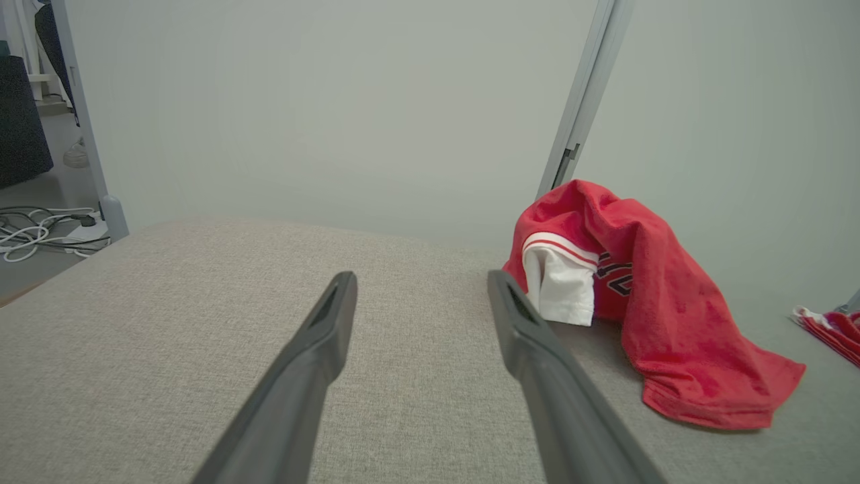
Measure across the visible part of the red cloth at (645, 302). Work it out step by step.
Actual span ~ 25.1 cm
Opposite edges: (536, 201), (771, 419)
Apparent span = sqrt((771 - 536)**2 + (419 - 201)**2) = 321 px
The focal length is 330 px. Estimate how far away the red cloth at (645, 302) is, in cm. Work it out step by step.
Depth = focal length * actual span / apparent span = 330 * 25.1 / 321 = 25.8 cm
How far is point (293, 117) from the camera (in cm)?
65.9
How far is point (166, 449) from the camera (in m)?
0.18
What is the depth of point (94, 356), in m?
0.22
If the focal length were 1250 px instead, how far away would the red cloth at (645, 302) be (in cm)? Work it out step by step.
Depth = focal length * actual span / apparent span = 1250 * 25.1 / 321 = 97.7 cm
